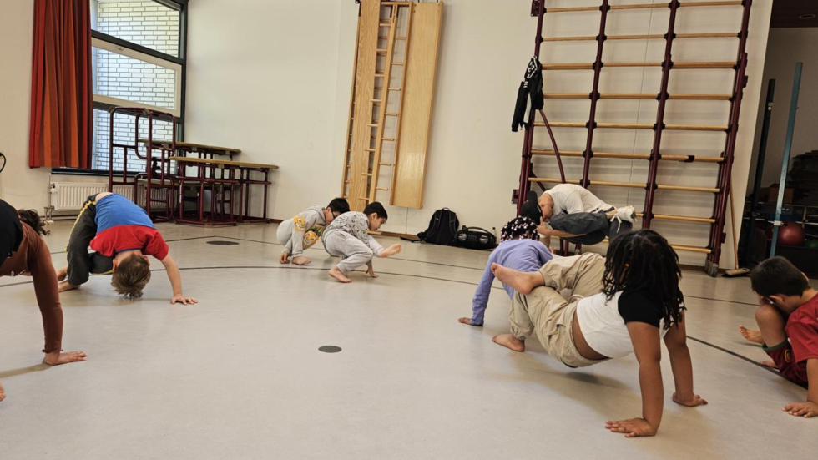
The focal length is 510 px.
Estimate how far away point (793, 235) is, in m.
5.672
